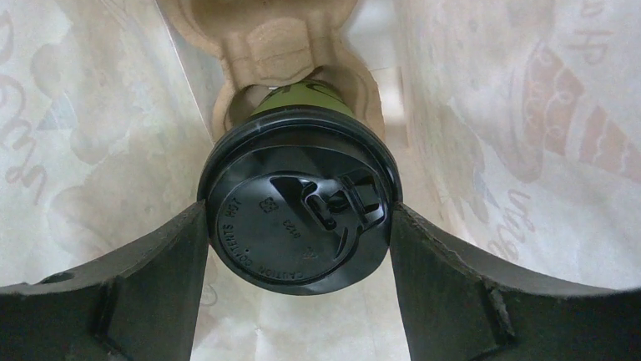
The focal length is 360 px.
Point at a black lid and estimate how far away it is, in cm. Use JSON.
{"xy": [299, 189], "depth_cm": 14.0}
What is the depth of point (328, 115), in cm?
14.3
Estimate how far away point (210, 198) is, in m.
0.14
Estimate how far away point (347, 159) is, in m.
0.14
